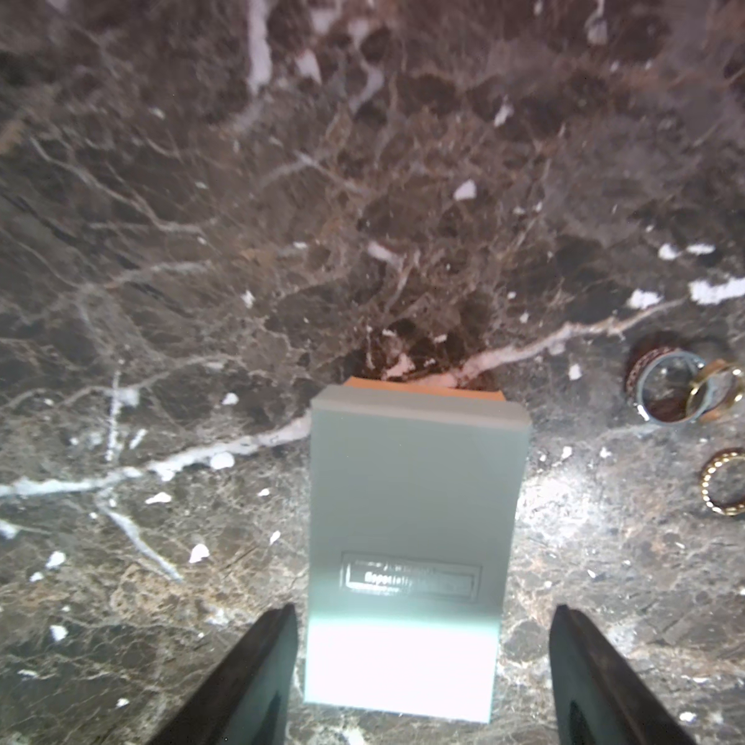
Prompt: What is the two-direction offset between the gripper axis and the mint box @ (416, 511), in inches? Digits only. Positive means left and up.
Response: +0.1, +0.7

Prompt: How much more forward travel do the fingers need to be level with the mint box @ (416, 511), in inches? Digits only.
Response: 0.5

